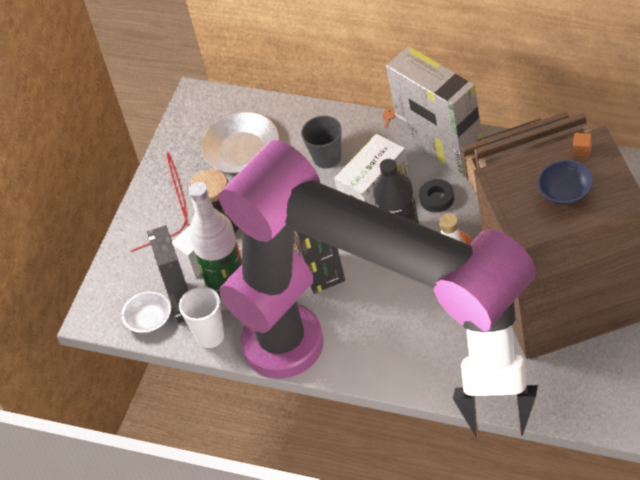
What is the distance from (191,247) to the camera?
3781mm

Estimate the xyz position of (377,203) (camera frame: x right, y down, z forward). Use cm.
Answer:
(10.1, -6.4, 370.4)

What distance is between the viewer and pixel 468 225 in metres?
3.806

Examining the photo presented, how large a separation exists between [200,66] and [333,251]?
161.8 centimetres

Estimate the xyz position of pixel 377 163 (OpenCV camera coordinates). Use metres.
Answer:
(0.105, -0.139, 3.835)

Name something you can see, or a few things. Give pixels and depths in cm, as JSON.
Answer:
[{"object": "cup", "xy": [203, 316], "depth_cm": 373.4}]

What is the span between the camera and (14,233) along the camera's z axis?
155.68 inches

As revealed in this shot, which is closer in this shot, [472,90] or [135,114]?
[472,90]

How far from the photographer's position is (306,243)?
11.985 feet

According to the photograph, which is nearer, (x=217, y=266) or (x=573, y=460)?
(x=217, y=266)

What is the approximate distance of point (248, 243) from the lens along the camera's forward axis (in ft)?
11.094

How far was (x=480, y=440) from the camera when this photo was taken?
174.62 inches

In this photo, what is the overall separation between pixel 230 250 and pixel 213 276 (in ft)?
0.219

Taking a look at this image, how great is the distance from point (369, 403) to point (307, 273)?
10.16 inches

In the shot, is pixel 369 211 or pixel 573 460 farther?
pixel 573 460

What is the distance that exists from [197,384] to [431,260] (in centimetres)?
150.1

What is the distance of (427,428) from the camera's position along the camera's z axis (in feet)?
14.677

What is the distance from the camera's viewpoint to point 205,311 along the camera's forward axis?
3.726m
